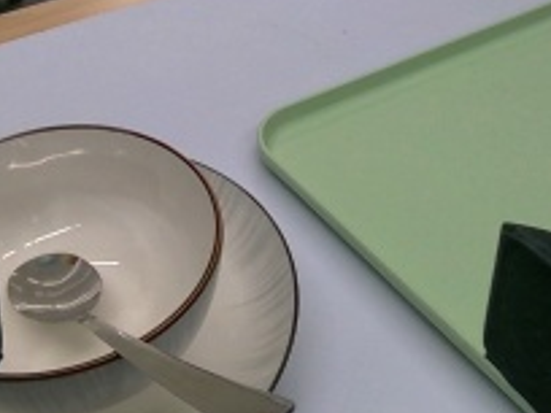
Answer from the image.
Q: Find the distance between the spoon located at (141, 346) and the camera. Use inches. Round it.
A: 6 inches.
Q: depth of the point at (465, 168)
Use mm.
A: 334 millimetres.
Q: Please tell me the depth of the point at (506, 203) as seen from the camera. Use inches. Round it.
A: 12 inches.
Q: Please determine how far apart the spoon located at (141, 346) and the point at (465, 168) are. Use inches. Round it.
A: 9 inches.
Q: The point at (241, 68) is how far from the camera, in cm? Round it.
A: 40 centimetres.
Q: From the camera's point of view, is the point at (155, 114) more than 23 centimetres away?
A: Yes.
